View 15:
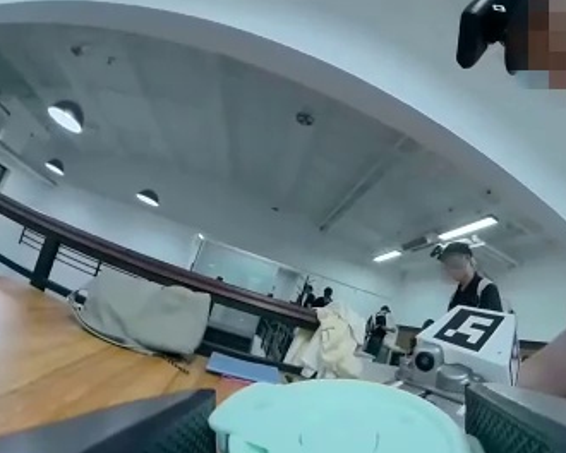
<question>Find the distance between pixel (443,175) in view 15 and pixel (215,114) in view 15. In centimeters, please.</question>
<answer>Looks like 346 cm.</answer>
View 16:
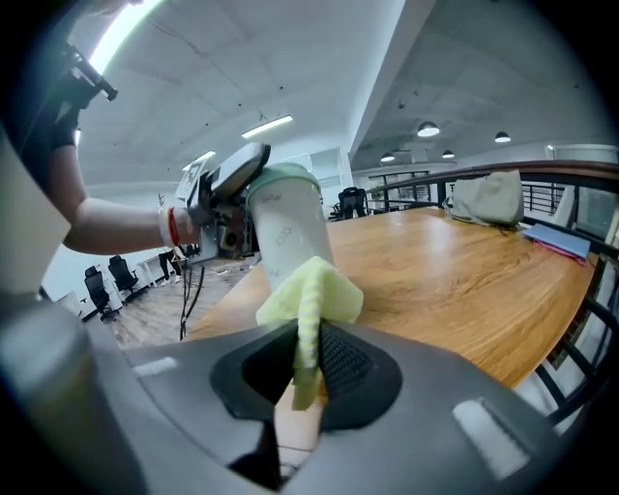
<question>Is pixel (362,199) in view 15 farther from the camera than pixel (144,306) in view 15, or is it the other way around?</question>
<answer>The farther one is pixel (362,199) in view 15.</answer>
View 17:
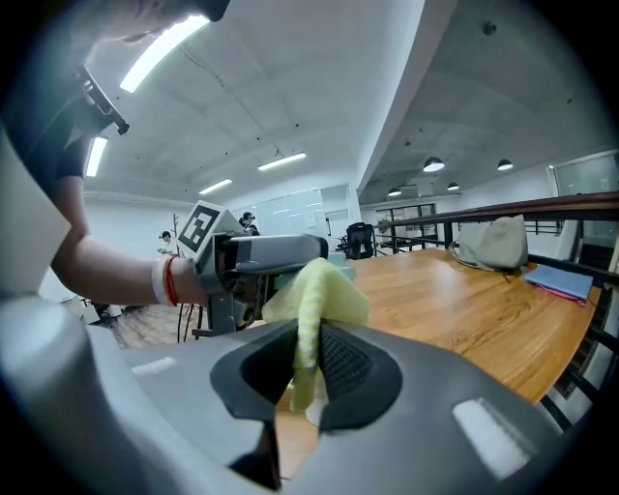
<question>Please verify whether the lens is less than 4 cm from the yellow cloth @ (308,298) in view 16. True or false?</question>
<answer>False.</answer>
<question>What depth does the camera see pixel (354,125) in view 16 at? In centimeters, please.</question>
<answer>230 cm, roughly.</answer>
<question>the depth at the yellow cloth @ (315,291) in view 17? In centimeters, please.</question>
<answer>10 cm, roughly.</answer>
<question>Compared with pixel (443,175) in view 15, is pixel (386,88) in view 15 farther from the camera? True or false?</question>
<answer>False.</answer>
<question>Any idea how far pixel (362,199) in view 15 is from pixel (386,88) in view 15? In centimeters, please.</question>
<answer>Best guess: 344 cm.</answer>
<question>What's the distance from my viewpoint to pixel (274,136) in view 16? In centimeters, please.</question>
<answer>Close to 340 cm.</answer>
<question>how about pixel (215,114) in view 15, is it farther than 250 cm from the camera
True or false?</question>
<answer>True.</answer>
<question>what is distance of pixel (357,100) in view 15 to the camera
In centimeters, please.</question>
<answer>The depth is 136 cm.</answer>
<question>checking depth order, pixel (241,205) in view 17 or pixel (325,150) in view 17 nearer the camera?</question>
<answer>Closer: pixel (325,150) in view 17</answer>
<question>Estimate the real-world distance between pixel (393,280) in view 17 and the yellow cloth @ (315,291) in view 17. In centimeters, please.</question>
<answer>Around 52 cm.</answer>
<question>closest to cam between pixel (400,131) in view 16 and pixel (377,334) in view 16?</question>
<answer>I'd say pixel (377,334) in view 16.</answer>
